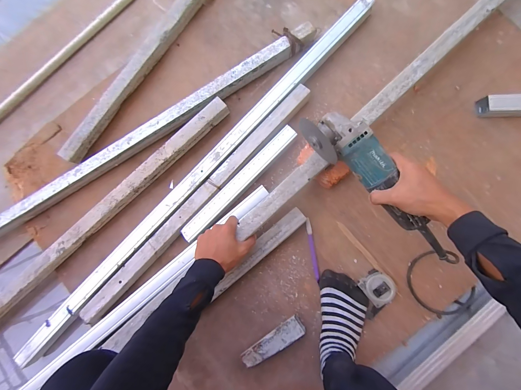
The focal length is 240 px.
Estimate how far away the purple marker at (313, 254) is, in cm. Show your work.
Edges: (306, 218), (318, 282)
True size parallel to the image plane ≈ 14.9 cm
Size in pixels = √((318 − 306)² + (282 − 218)²) = 65 px
Distance from the camera = focal length × true size / size in pixels = 240 × 14.9 / 65 = 55.0 cm
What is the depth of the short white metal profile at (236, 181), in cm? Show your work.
Edges: (184, 239), (293, 130)
True size parallel to the image plane ≈ 35.0 cm
Size in pixels = √((293 − 184)² + (239 − 130)²) = 154 px
Distance from the camera = focal length × true size / size in pixels = 240 × 35.0 / 154 = 54.5 cm
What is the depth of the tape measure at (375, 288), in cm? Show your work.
Edges: (368, 272), (390, 302)
True size parallel to the image plane ≈ 7.8 cm
Size in pixels = √((390 − 368)² + (302 − 272)²) = 37 px
Distance from the camera = focal length × true size / size in pixels = 240 × 7.8 / 37 = 50.6 cm
